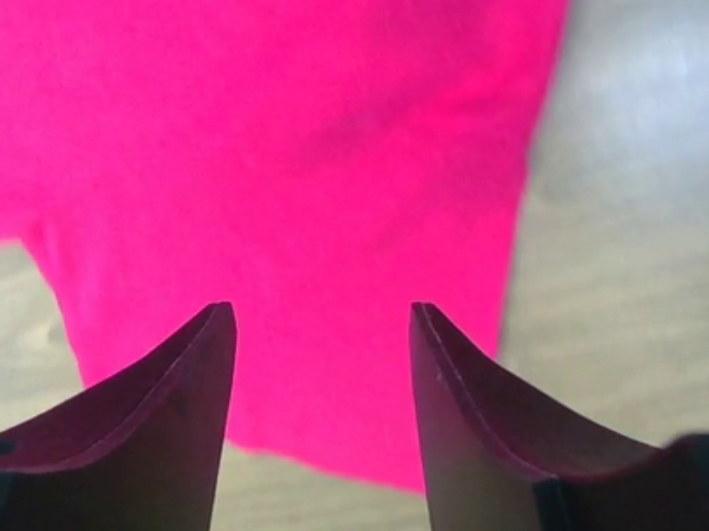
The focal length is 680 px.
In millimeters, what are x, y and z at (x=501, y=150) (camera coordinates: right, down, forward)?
(51, -40, 236)

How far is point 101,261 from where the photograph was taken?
298 millimetres

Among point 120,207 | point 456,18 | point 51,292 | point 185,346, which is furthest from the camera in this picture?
point 51,292

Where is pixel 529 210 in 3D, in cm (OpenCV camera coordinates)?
(6.2, -2.0, 24.5)

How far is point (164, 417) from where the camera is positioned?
9.4 cm

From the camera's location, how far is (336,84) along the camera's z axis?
0.780 ft

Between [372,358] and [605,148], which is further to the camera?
[372,358]

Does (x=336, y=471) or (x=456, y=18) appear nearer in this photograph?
(x=456, y=18)

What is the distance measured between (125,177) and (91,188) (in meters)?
0.018

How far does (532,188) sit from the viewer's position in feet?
0.788

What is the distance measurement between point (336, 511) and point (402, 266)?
14.5cm

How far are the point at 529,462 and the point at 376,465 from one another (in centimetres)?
26.4

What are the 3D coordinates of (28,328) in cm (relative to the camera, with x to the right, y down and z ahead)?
(-15.9, 3.1, 33.1)

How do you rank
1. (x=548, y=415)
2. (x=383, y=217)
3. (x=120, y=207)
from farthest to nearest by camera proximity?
(x=120, y=207), (x=383, y=217), (x=548, y=415)

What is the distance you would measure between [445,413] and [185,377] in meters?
0.039

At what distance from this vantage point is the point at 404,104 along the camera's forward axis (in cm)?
23.6

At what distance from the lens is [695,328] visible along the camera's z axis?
252 millimetres

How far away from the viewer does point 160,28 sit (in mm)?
240

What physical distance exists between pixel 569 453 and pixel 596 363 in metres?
0.212

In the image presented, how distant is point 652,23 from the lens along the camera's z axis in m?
0.206

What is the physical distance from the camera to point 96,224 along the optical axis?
11.40 inches

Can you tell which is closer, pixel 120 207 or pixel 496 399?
pixel 496 399

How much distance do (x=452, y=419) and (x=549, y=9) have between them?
0.541 feet
